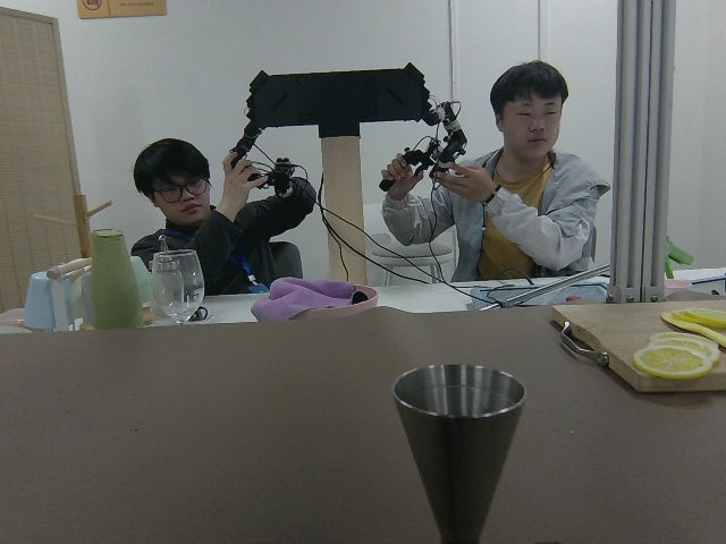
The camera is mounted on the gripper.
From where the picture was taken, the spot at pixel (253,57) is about 2.4 m away.
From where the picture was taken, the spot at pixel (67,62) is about 2.4 m away.
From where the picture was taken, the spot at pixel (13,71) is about 1.8 m away.
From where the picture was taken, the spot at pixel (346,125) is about 1.3 m away.
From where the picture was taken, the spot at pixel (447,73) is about 2.5 m away.
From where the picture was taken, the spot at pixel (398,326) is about 0.7 m away.
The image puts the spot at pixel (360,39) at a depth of 2.4 m.
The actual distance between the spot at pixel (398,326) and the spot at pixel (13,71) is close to 1.9 m.
